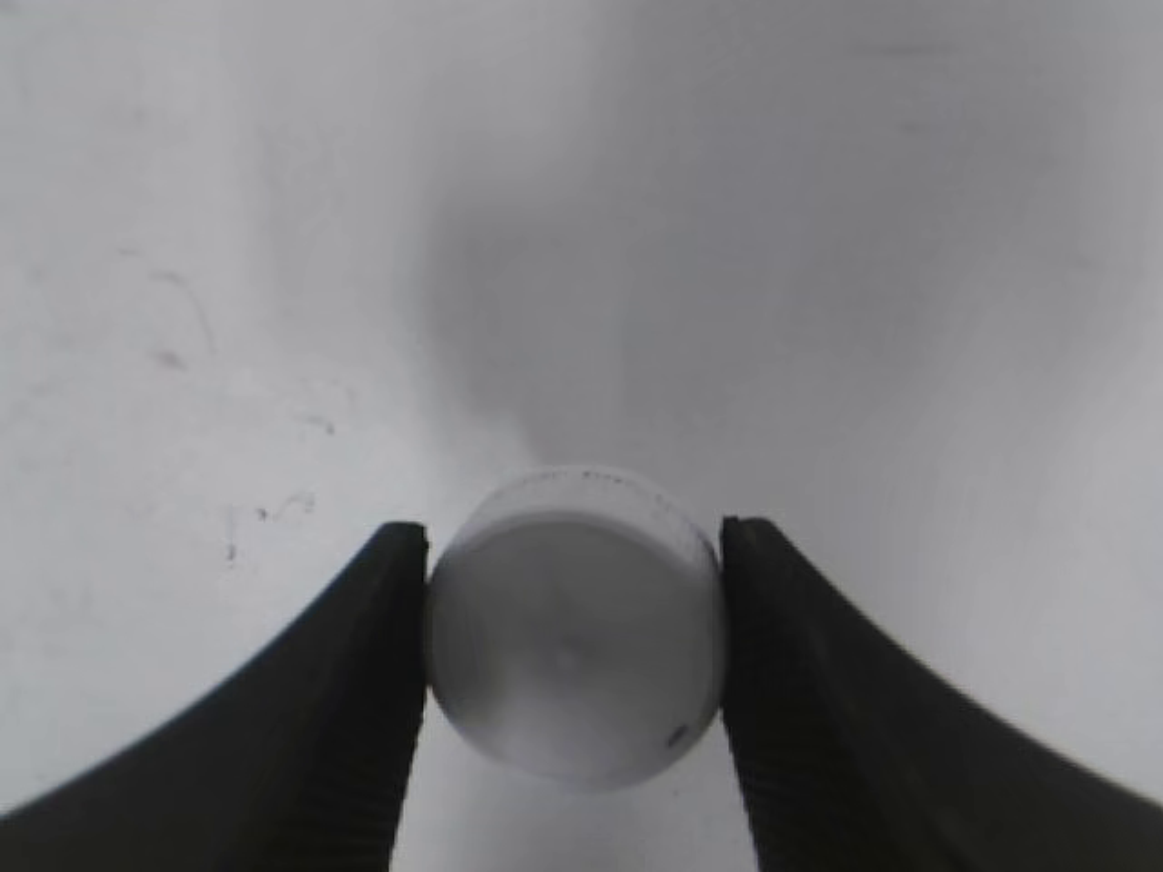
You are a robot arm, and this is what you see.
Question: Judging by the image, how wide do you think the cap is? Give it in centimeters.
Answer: 3.7 cm

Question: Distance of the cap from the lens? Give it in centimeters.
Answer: 10.9 cm

